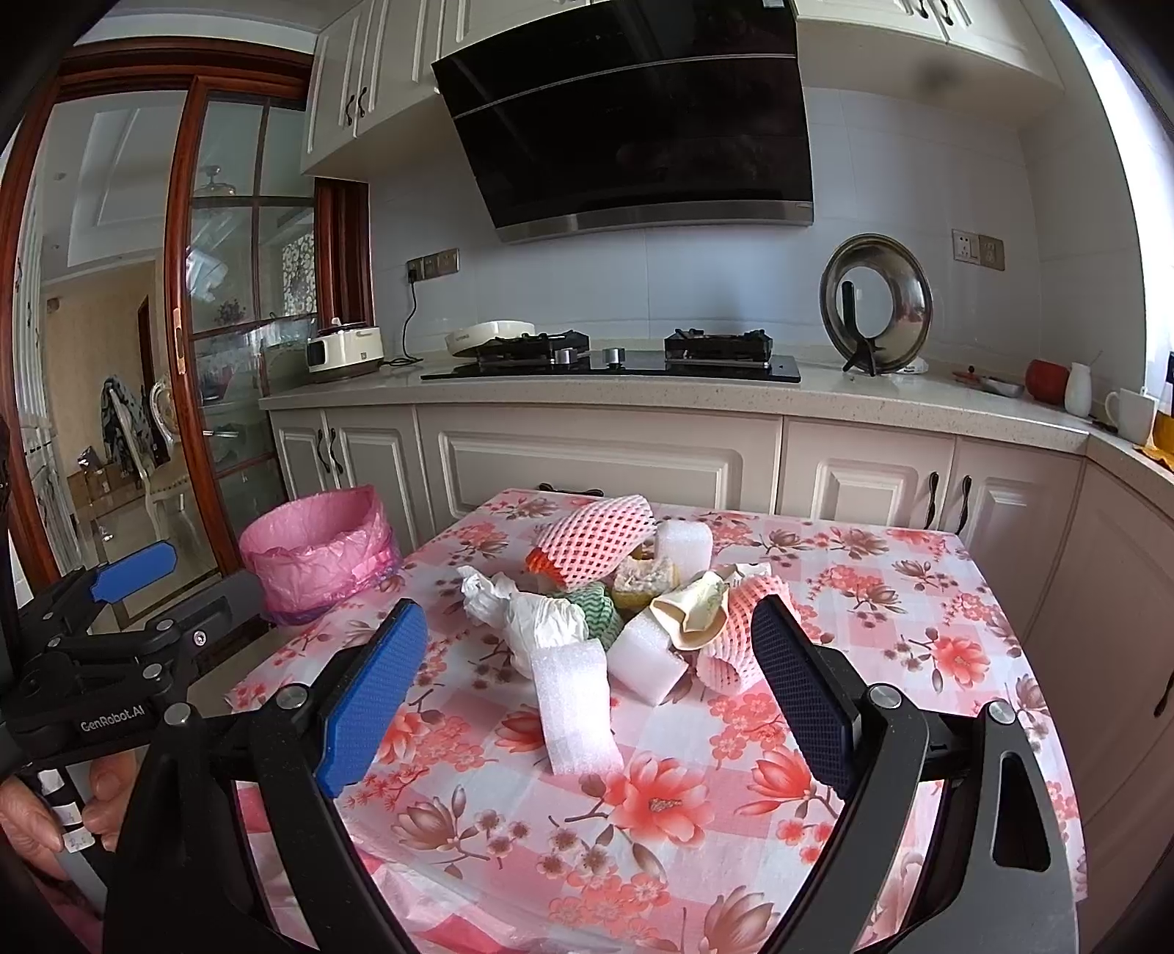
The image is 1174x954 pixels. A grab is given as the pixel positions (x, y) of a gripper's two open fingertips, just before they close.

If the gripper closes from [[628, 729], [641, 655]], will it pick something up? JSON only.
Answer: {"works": false, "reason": "misses"}

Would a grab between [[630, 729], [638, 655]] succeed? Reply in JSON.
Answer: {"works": false, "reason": "misses"}

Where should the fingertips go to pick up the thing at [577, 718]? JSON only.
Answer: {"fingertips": [[522, 702], [621, 675]]}

